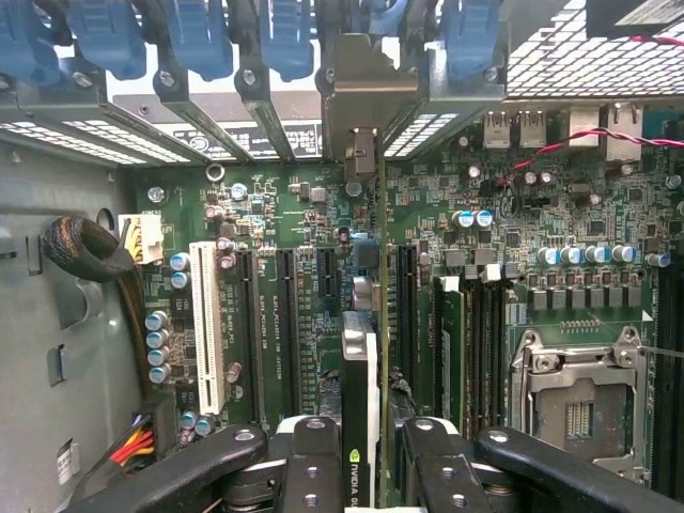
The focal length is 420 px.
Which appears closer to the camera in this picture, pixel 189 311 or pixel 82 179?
pixel 82 179

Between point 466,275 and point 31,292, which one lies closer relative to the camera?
point 31,292

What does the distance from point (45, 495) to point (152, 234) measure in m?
0.110

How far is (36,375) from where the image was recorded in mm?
148

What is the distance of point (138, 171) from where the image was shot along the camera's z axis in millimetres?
210

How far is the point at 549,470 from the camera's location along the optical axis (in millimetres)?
85

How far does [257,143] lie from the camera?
21.4cm

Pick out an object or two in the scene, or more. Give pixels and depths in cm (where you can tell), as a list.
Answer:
- RAM sockets [469,342]
- metal-framed processor socket [578,401]: 22.8 cm
- gpu [359,353]

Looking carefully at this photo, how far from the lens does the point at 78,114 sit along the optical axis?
0.110 m

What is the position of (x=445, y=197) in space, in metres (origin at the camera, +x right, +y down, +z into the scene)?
(0.054, -0.033, 0.218)

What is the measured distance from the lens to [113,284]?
0.202 meters

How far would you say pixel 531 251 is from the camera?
0.222 m

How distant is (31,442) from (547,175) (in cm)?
24.2

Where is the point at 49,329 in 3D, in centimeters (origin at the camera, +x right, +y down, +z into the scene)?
(-10.9, 2.6, 15.6)

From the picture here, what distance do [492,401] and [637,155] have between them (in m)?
0.140

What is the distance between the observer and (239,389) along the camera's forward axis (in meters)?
0.222

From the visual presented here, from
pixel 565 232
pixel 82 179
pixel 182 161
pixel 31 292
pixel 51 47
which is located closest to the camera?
pixel 51 47

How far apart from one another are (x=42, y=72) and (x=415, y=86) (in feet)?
0.292
